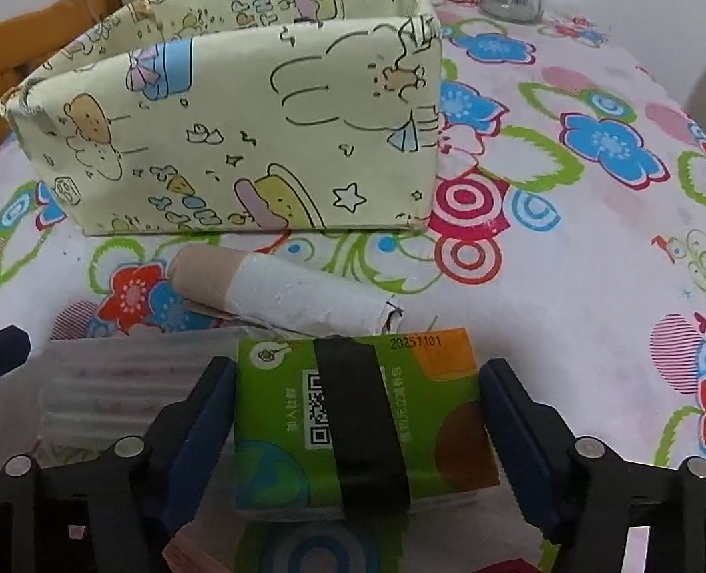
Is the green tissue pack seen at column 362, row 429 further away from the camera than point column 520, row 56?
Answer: Nope.
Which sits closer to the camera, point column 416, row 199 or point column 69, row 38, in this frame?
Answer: Point column 416, row 199.
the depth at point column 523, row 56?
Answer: Roughly 31.1 centimeters.
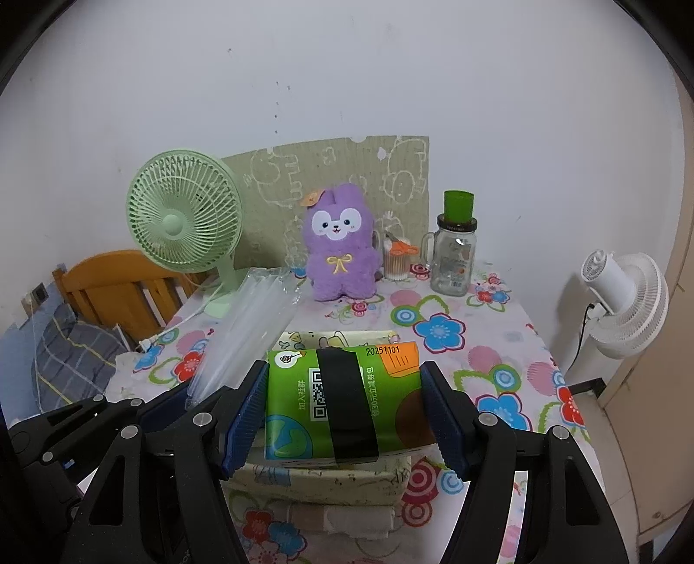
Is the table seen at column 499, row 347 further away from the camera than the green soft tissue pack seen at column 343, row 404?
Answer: Yep.
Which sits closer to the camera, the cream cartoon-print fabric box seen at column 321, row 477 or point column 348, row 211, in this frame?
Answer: The cream cartoon-print fabric box seen at column 321, row 477.
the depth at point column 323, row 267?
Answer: Roughly 47.4 centimeters.
